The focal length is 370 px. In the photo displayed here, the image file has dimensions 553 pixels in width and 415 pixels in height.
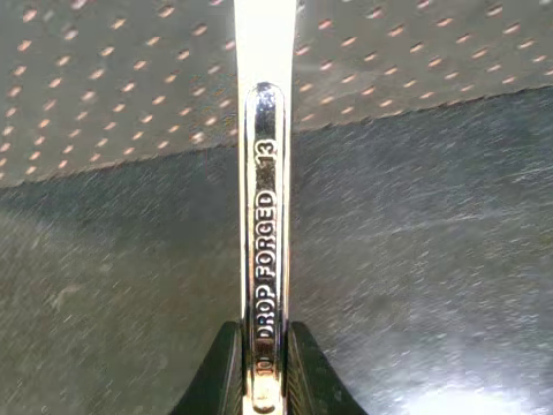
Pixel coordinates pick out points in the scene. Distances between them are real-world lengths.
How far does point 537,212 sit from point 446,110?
0.087 m

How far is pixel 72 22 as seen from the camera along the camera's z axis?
0.183 metres

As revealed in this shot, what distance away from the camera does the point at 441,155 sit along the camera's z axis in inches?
9.86

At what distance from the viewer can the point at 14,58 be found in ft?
0.641

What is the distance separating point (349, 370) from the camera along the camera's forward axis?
207 millimetres

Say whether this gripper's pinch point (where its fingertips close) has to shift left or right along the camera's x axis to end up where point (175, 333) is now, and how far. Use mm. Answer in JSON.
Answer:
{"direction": "left", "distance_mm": 57}

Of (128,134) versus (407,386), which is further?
(128,134)

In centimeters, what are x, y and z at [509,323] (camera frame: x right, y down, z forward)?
(12.5, 6.2, 20.7)

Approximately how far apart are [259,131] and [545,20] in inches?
8.78

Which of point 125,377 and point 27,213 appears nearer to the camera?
point 125,377

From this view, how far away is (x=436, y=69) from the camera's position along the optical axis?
0.235 m

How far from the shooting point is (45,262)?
0.256m

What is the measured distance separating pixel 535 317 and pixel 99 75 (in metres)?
0.278

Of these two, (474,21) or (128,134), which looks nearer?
(474,21)

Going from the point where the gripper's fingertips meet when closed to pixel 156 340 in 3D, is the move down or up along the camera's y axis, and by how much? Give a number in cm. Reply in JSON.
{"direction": "down", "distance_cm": 4.6}

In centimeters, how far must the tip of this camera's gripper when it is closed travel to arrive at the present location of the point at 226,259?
14.7

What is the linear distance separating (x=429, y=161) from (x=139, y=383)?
22.8cm

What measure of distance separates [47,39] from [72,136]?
7.4 cm

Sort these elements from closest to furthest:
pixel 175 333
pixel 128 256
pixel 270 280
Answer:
pixel 270 280 → pixel 175 333 → pixel 128 256

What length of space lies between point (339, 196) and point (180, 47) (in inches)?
5.19

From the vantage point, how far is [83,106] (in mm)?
229

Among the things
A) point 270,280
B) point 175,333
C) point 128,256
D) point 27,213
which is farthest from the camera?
point 27,213

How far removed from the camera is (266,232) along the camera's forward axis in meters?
0.082

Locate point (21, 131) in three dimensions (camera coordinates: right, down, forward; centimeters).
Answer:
(-17.2, -5.1, 24.0)

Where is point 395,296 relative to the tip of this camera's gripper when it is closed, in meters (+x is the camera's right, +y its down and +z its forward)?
(0.074, 0.016, 0.123)

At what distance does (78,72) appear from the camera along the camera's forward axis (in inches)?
8.18

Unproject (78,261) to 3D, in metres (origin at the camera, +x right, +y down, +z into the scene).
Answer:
(-0.139, 0.038, 0.254)
